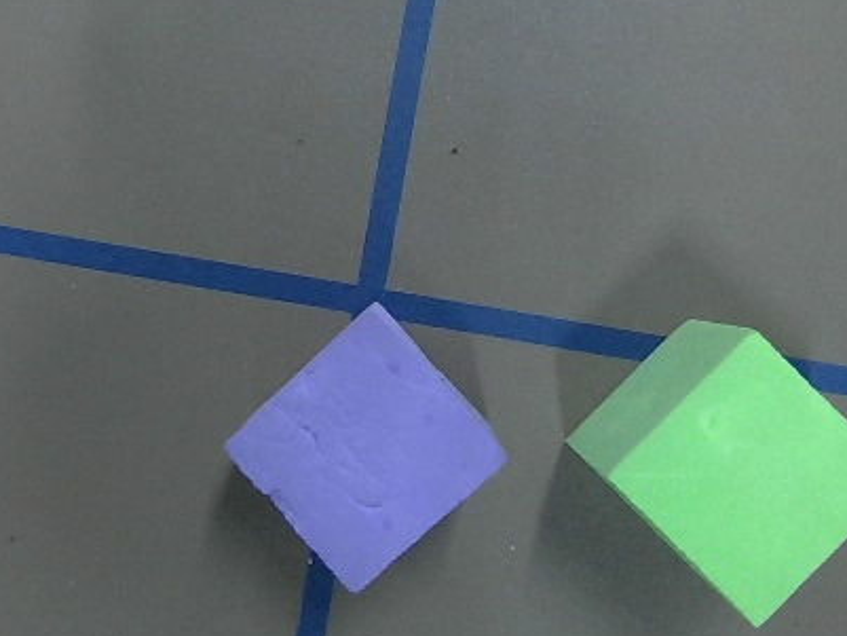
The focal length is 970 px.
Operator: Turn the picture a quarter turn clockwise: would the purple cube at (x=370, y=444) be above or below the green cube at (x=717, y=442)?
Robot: above
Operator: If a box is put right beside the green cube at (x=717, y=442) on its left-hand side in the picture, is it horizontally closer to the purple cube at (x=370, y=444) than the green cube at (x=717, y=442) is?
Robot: yes
